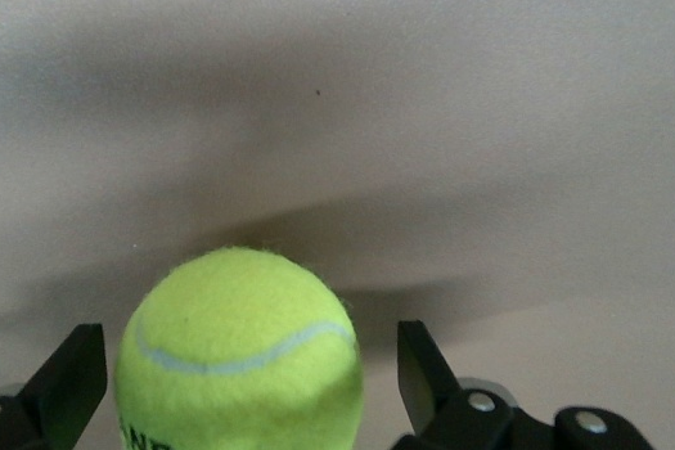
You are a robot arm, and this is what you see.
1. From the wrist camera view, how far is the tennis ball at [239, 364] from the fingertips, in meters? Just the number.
0.053
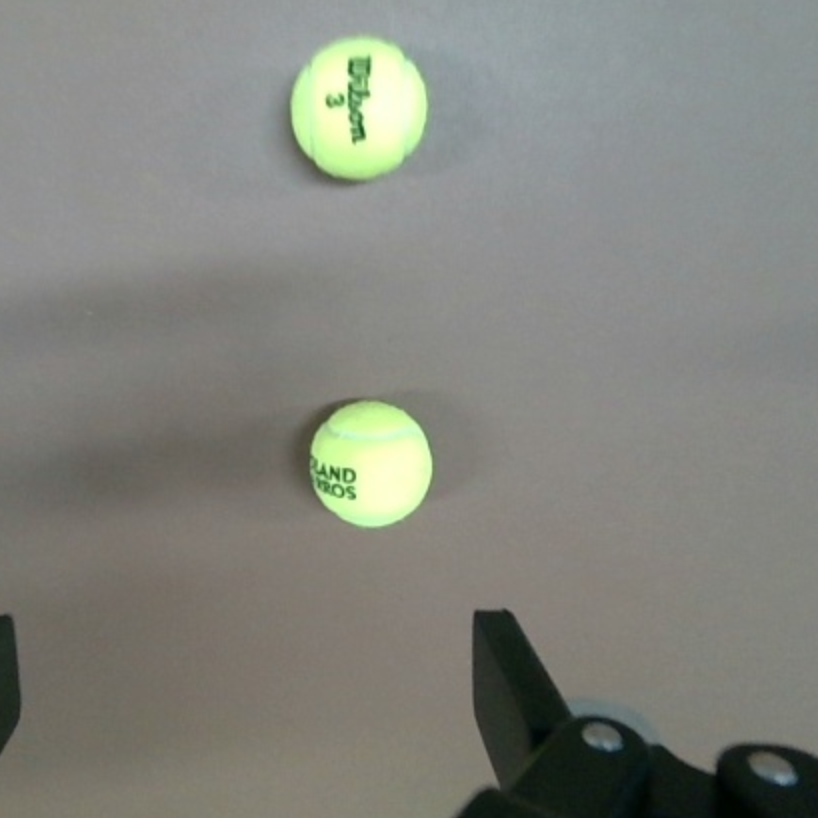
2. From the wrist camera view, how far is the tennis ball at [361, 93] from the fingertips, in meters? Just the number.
0.268
